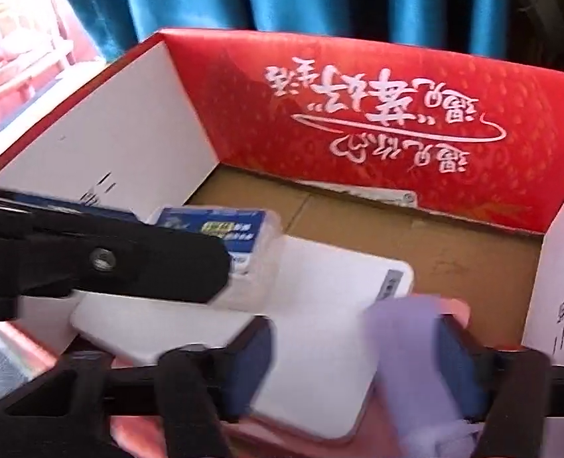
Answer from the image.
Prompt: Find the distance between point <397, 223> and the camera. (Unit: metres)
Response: 0.32 m

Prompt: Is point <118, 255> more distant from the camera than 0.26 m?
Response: no

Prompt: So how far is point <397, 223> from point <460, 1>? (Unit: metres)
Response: 0.23 m

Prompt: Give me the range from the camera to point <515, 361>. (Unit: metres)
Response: 0.08 m

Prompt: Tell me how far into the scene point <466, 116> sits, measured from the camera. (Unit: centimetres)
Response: 25 cm

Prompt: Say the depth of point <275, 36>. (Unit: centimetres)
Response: 28 cm

